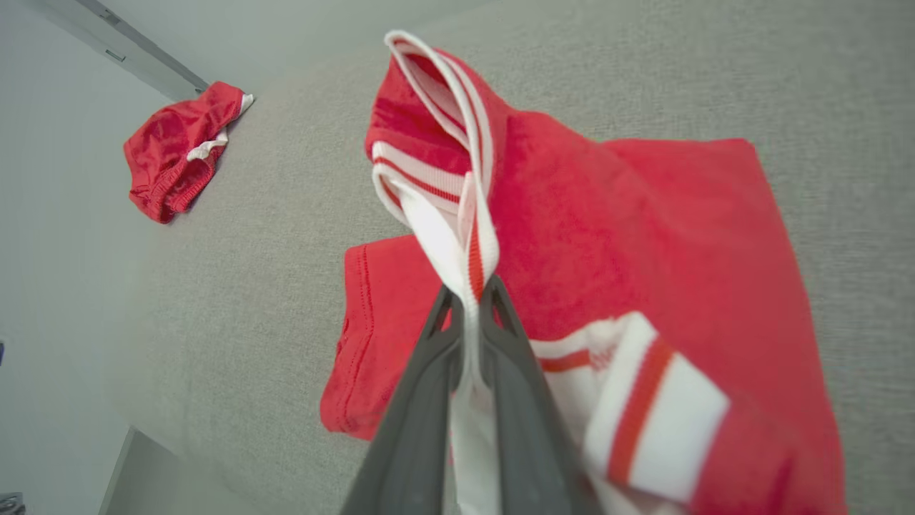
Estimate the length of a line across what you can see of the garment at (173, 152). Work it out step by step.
Actual size ≈ 21.6 cm
Opposite edges: (135, 204), (226, 83)
Apparent size = sqrt((226 - 135)^2 + (204 - 83)^2) = 151 px
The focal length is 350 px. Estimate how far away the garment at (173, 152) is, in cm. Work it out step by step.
Distance from the camera = focal length * actual size / apparent size = 350 * 21.6 / 151 = 50.1 cm
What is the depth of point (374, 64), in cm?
38.7
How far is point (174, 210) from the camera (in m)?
0.461
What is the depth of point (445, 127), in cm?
11.3
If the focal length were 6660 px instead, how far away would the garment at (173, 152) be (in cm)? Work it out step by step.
Distance from the camera = focal length * actual size / apparent size = 6660 * 21.6 / 151 = 952.7 cm
